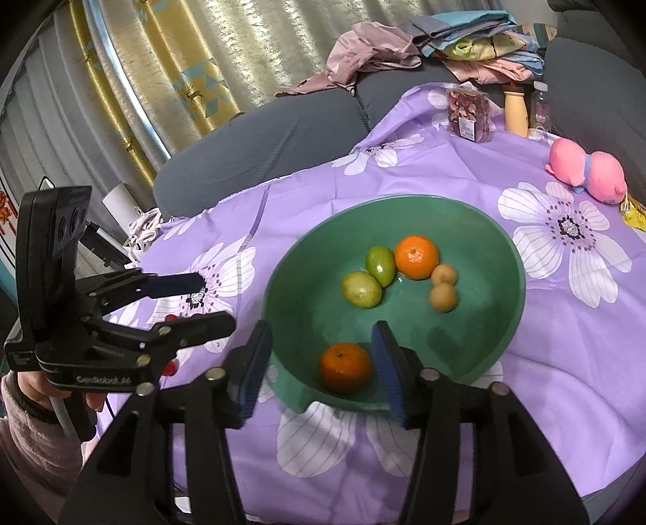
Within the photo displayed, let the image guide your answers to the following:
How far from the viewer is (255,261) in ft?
1.121

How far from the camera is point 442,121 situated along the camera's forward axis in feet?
1.644

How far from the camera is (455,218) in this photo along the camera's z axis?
206 millimetres

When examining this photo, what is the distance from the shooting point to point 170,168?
70.7 centimetres

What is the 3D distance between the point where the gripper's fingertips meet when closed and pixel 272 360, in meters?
0.050

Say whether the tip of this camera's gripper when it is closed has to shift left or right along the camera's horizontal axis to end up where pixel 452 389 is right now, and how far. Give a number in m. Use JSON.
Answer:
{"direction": "right", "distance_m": 0.041}

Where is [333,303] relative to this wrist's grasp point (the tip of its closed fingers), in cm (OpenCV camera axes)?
(0.9, 0.5, 13.0)

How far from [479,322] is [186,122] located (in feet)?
4.354

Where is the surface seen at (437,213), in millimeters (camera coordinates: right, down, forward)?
(110, -50, 220)

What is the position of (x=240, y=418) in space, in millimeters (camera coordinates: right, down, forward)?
(-26, 48, 64)

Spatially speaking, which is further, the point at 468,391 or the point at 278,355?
the point at 278,355

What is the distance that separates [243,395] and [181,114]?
1.307m

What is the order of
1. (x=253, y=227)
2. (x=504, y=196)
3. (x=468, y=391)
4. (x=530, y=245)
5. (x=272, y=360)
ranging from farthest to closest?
(x=253, y=227), (x=504, y=196), (x=530, y=245), (x=272, y=360), (x=468, y=391)

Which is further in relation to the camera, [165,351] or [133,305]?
[133,305]

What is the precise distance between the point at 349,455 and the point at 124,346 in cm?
16.6

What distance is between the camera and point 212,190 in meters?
0.698

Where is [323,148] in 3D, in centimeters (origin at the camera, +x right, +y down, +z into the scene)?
(-0.4, -30.6, 60.8)

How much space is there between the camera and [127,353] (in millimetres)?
87

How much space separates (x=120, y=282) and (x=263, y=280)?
184mm

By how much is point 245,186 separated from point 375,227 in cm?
54.4

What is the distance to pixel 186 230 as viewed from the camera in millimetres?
623

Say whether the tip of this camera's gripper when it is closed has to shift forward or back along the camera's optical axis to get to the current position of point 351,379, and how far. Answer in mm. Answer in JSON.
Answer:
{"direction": "forward", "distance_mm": 41}

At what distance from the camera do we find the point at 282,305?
0.709ft

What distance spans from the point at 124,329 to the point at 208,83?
1.173 meters

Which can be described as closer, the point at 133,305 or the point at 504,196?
the point at 504,196

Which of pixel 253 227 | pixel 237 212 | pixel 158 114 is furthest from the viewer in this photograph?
pixel 158 114

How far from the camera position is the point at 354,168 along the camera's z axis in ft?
1.609
